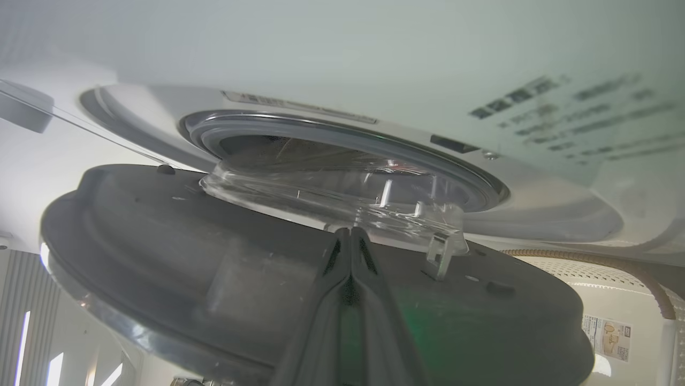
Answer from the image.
### Estimate the true distance between pixel column 617, row 320 and pixel column 634, row 287. (Unit: centimeters)
Roughly 5.6cm.

### please estimate depth for pixel column 617, row 320
(Unit: centimeters)
Roughly 37.0cm.

### Guess how far pixel column 634, row 287 is from the lens. (Unit: centimeters)
Roughly 36.0cm.

### Tell me the distance from the viewpoint to pixel column 621, row 295. (Unit: centimeters)
Roughly 37.3cm.

